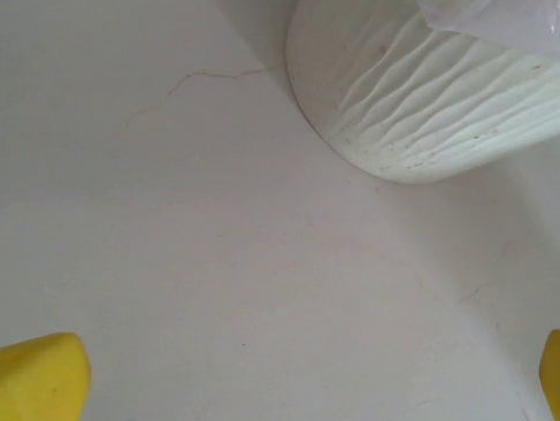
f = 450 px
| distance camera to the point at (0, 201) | 0.292 m |
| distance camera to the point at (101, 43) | 0.338 m |
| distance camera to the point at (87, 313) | 0.292 m |
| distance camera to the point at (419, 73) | 0.251 m |
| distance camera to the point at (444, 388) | 0.355 m |
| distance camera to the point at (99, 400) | 0.282 m |
